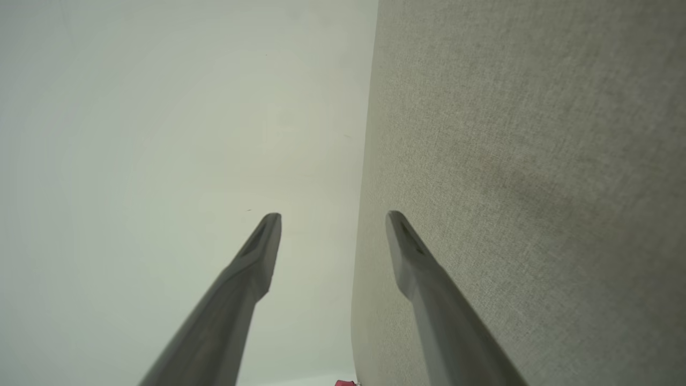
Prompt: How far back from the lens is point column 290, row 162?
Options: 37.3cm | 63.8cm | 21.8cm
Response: 63.8cm

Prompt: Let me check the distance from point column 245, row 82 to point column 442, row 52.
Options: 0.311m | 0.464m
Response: 0.464m

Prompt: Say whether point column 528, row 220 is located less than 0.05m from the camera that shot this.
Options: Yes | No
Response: No

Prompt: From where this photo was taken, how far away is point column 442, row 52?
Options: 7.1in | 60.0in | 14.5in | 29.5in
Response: 7.1in

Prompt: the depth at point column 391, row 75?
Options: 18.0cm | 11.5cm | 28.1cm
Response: 28.1cm

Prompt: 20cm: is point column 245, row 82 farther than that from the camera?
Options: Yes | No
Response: Yes

